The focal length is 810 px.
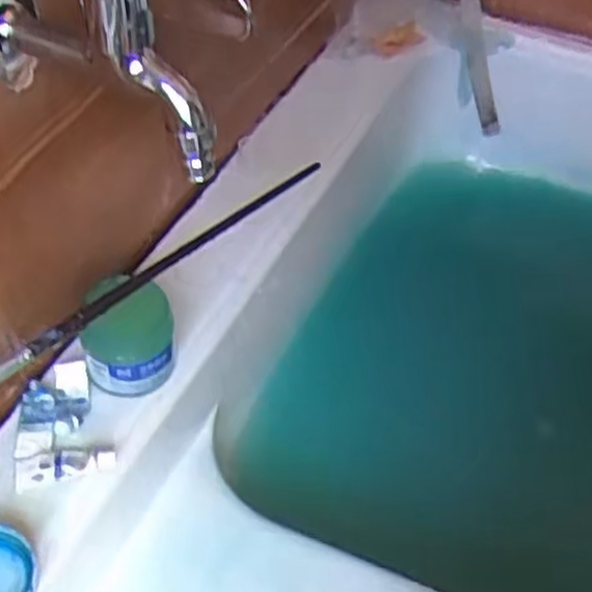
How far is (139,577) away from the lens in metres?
0.483

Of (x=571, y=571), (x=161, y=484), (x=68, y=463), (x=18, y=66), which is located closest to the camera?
(x=18, y=66)

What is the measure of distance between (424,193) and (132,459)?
49.2cm

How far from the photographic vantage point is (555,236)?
89.4cm

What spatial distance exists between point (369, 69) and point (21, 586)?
1.901 feet

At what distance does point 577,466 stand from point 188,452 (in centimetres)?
55.2

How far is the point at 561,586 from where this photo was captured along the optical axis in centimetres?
94.5

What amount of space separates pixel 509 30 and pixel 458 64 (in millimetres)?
58

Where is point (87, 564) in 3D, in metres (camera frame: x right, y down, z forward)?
(-0.124, 0.160, 0.474)

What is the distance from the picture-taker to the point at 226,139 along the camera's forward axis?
0.789m

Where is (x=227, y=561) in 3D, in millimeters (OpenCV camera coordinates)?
(-43, 167, 507)

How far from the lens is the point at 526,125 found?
875 millimetres

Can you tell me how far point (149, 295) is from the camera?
487mm

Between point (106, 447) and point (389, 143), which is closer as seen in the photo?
point (106, 447)

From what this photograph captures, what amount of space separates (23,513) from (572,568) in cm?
71.2

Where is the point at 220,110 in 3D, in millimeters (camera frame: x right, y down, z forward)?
(-70, -171, 748)

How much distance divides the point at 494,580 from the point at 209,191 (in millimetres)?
594

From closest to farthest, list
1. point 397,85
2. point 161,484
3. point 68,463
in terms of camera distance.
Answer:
point 68,463, point 161,484, point 397,85

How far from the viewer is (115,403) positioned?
0.500m

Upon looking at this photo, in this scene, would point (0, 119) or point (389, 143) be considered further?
point (389, 143)

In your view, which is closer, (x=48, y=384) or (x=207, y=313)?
(x=48, y=384)

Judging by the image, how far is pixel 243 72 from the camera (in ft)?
2.336

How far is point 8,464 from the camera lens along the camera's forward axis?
1.531 feet
